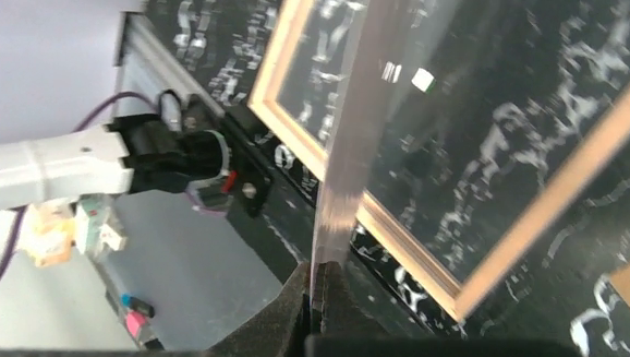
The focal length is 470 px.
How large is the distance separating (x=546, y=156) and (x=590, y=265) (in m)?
0.088

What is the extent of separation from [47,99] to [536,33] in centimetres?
73.6

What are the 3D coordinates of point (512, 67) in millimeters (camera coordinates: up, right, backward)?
(85, 153, -362)

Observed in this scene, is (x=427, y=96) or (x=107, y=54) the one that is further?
(x=107, y=54)

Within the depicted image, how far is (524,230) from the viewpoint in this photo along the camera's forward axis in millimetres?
353

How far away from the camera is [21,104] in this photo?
0.764 meters

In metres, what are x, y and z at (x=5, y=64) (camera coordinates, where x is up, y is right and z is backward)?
(0.161, -0.443, -0.714)

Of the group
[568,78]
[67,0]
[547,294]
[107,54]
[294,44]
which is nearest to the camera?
[568,78]

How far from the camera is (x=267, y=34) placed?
1.828 ft

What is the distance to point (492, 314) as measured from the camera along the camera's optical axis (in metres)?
0.397

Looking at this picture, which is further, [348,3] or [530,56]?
[348,3]

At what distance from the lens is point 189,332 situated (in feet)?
2.649

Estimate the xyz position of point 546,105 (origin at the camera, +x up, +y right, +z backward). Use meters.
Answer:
(0.054, 0.173, -0.347)

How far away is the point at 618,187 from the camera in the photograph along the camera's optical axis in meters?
0.318

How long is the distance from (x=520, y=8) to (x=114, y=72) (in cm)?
68.9

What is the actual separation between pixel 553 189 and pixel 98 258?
954mm

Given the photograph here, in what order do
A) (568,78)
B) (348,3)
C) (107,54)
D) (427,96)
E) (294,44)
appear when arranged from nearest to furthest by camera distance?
(568,78) → (427,96) → (348,3) → (294,44) → (107,54)

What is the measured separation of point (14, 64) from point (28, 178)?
341 millimetres

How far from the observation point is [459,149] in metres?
0.402

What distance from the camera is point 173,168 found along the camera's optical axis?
0.556 metres

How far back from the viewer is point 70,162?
0.493 metres

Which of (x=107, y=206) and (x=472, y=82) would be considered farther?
(x=107, y=206)

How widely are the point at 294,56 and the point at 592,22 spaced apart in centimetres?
29.8
